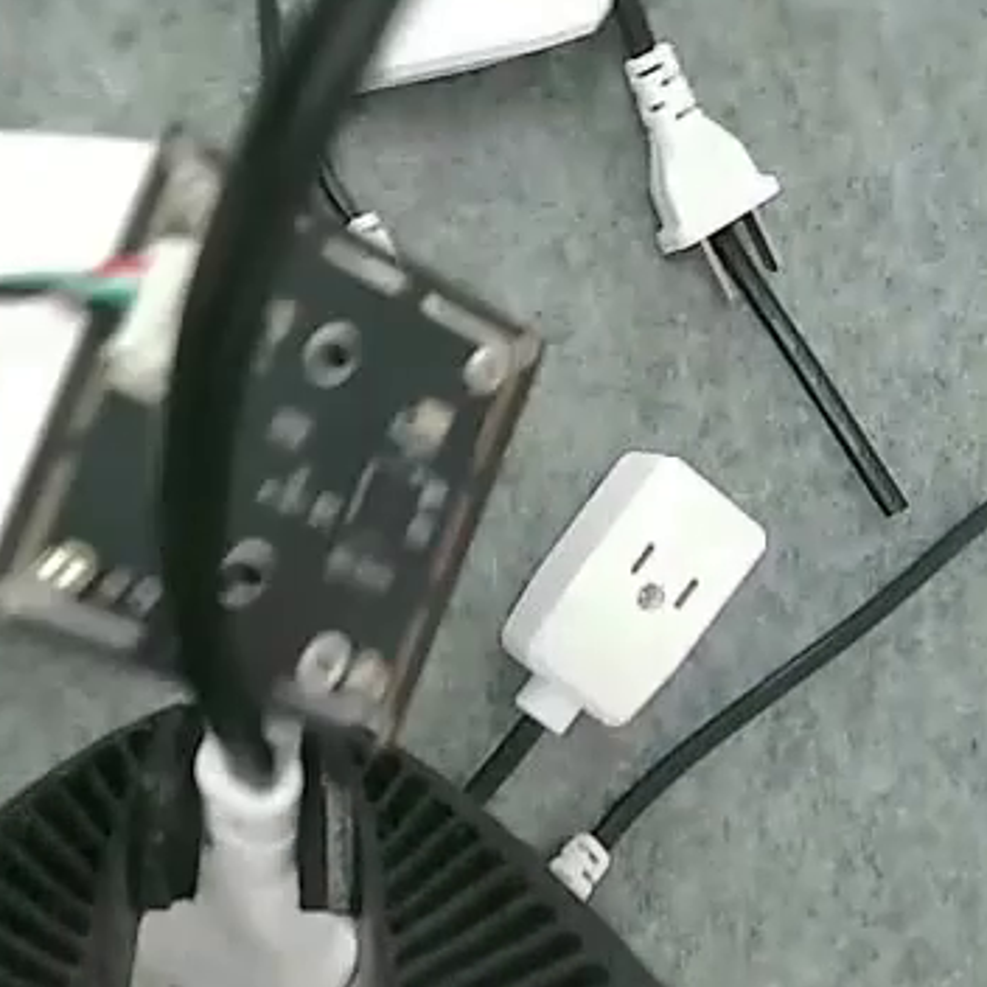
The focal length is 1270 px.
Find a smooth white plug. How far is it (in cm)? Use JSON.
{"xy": [657, 553], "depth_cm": 24.9}
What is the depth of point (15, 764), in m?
0.236
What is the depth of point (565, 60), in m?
0.273
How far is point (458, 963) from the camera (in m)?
0.097
